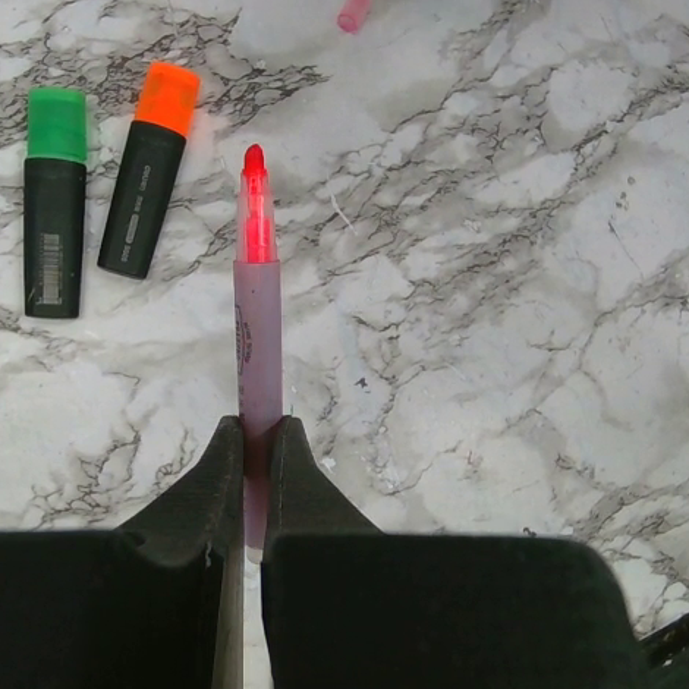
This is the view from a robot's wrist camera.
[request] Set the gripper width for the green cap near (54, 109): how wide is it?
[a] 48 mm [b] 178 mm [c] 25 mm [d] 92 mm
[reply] [c]
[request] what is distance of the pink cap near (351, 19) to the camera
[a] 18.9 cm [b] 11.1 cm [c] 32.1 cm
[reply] [c]
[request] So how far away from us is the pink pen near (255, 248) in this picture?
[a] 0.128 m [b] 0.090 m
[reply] [a]
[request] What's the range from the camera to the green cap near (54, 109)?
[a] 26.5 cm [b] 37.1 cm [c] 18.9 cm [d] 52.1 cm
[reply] [a]
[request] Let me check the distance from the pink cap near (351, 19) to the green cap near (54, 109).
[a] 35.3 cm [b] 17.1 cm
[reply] [b]
